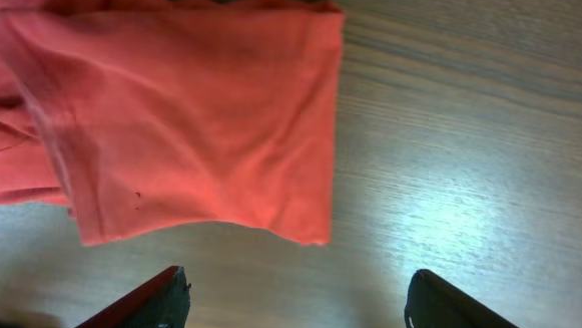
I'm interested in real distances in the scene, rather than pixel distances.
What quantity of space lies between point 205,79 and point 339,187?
4.84 inches

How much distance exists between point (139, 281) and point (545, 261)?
35.4 cm

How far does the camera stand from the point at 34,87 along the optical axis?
19.0cm

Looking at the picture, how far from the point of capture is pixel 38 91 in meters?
0.190

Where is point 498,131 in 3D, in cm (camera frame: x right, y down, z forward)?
(14.4, -2.2, 22.1)

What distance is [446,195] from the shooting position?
24.3 centimetres

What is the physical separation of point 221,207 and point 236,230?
0.056 meters

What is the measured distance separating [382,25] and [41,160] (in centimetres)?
24.2

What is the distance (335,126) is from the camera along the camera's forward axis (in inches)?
8.95

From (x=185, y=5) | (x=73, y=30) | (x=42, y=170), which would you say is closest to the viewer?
(x=73, y=30)

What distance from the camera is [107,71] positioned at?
0.185 meters

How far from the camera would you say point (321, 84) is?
0.193m

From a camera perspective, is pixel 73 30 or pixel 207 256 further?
pixel 207 256

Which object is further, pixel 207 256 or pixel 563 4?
pixel 207 256

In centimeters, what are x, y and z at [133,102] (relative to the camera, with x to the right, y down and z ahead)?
(-9.2, -3.6, 19.2)

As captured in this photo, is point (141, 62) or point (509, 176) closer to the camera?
point (141, 62)

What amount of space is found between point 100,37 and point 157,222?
0.390 ft

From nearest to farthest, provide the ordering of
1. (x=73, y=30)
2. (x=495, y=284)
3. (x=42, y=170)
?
(x=73, y=30) < (x=42, y=170) < (x=495, y=284)

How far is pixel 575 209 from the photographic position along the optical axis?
0.242 meters

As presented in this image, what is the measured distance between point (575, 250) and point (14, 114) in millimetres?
422

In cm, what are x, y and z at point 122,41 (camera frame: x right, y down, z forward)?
(-9.0, -6.6, 17.6)

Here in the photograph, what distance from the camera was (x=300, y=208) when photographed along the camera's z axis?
0.224m

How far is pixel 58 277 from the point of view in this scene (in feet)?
0.998
